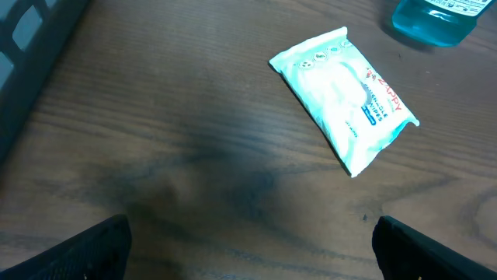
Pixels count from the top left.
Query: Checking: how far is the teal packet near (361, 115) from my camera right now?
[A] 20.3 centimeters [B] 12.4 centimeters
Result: [A] 20.3 centimeters
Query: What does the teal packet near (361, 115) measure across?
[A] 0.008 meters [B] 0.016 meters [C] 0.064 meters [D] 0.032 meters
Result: [C] 0.064 meters
